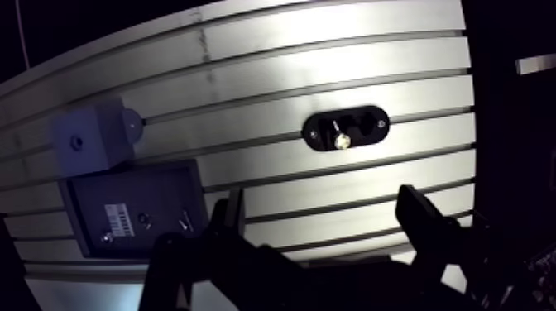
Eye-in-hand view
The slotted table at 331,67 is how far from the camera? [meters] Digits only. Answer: 0.349
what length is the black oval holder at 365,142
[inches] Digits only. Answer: 4.2
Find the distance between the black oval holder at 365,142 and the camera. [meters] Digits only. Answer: 0.360
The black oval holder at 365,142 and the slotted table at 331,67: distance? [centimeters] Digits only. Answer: 9.6
